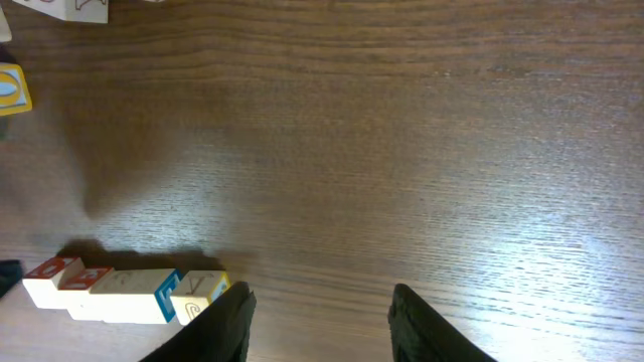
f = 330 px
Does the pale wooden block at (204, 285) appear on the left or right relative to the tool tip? left
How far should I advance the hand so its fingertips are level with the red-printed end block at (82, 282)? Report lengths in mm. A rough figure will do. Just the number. 128
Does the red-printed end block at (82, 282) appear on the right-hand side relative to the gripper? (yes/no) No
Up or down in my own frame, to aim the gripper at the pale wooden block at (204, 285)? down
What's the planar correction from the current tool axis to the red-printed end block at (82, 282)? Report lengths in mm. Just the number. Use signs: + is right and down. (-191, 111)
